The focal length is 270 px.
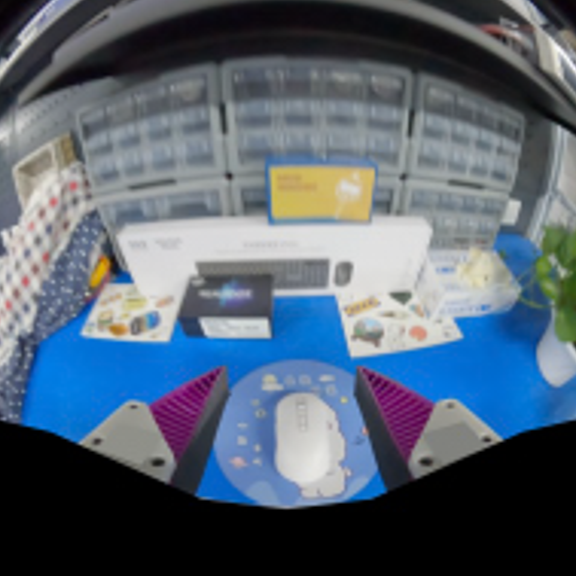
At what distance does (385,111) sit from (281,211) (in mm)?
222

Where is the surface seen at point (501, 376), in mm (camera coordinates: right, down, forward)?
(350, 156, 310)

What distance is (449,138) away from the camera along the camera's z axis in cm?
32.9

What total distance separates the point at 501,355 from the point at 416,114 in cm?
42.6

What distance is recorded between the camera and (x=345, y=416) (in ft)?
1.00

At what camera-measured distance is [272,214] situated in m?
0.36

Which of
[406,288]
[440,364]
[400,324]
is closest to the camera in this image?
[440,364]

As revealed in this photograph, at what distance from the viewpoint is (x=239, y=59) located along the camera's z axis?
0.833 ft

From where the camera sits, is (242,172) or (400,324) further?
(400,324)

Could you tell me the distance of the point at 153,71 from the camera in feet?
1.17

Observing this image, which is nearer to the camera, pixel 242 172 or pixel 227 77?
pixel 227 77

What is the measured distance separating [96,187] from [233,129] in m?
0.29

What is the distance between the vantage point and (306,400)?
0.30 metres

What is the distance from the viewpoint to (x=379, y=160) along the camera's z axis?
0.37m

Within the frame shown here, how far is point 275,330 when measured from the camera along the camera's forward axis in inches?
16.41

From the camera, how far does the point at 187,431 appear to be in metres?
0.09

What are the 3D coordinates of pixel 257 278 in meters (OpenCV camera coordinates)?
(-0.049, -0.014, 0.425)

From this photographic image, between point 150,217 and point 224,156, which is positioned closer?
point 224,156

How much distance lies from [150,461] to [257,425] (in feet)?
0.86

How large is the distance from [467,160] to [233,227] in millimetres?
427

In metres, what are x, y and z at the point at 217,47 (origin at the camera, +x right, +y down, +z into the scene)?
(-0.135, -0.454, 0.333)

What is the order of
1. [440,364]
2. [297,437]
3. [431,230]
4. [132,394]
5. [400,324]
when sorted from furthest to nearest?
[400,324]
[431,230]
[440,364]
[132,394]
[297,437]

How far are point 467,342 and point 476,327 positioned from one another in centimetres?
4.7
